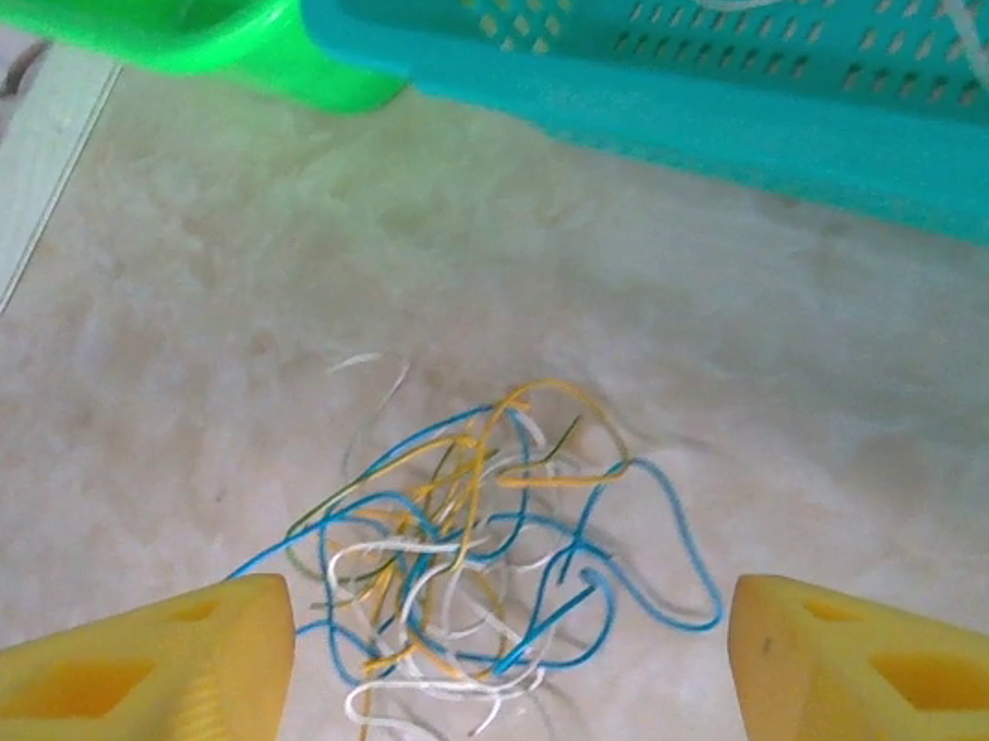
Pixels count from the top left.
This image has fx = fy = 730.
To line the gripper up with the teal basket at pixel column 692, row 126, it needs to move 38 mm right.
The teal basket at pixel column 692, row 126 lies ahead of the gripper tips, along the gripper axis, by 86 mm.
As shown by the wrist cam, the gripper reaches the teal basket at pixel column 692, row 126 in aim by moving up.
